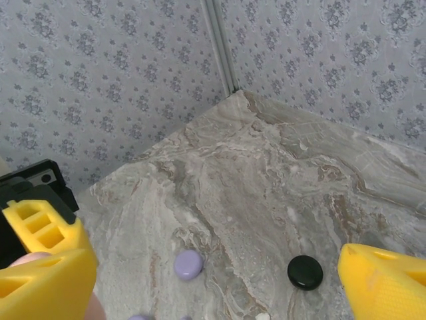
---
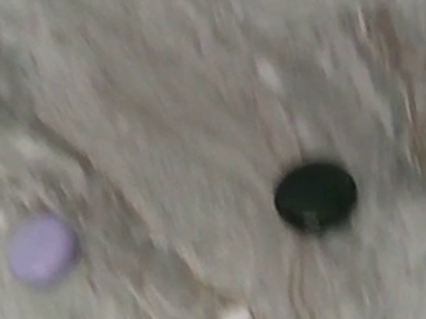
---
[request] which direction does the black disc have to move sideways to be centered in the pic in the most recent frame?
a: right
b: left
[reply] b: left
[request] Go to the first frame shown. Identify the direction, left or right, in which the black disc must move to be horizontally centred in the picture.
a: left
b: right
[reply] a: left
